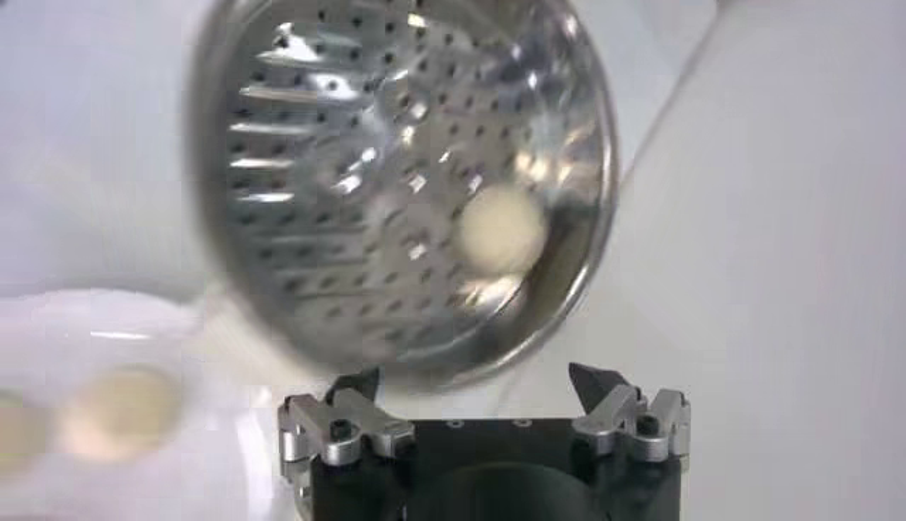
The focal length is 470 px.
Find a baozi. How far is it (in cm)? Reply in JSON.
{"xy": [501, 228], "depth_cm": 35.4}
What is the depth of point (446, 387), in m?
0.30
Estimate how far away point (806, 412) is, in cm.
35.5
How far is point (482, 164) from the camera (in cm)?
37.5
